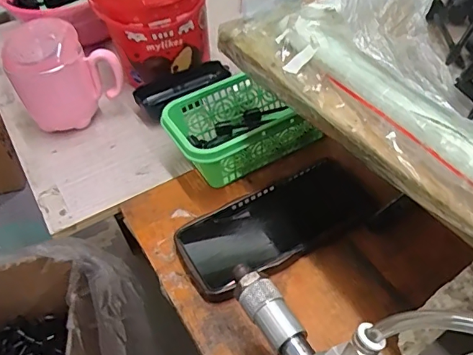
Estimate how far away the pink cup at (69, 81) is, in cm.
52.0
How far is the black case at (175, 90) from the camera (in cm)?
56.4
